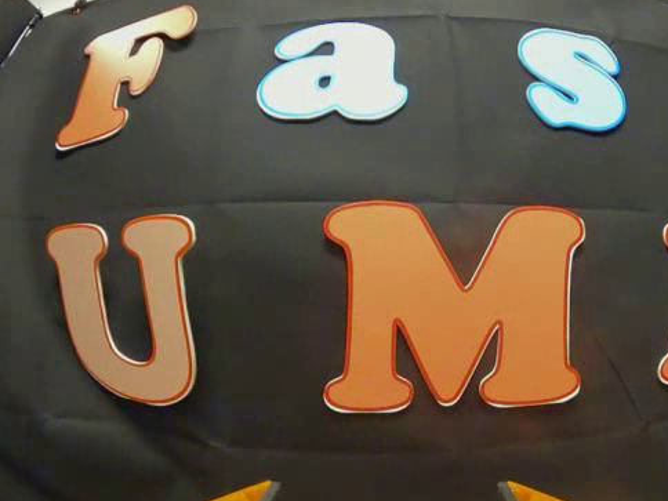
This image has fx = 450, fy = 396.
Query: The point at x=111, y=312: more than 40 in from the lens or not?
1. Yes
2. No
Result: 2
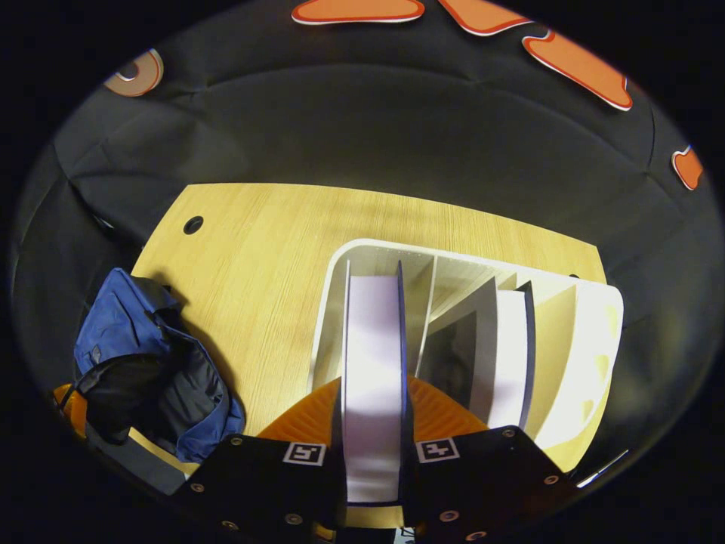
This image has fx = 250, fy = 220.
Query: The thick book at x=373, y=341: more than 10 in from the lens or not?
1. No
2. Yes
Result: 1
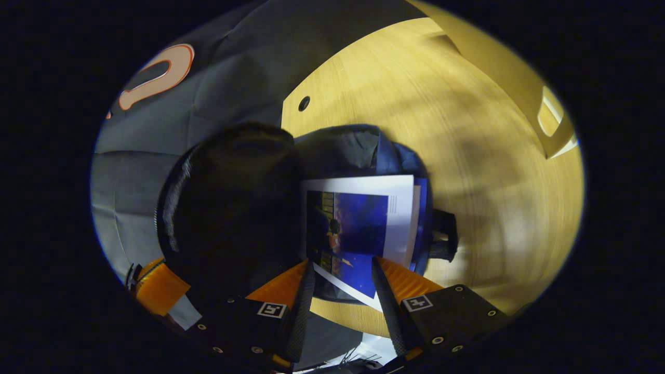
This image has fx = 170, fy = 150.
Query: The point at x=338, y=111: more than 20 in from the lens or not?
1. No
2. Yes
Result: 1
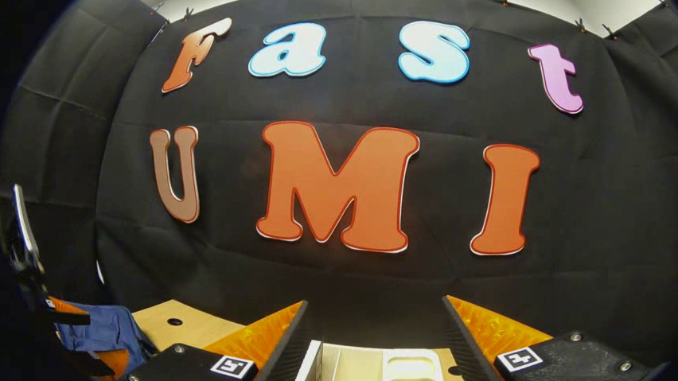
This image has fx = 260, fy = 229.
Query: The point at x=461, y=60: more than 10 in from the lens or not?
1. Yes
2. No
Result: 1
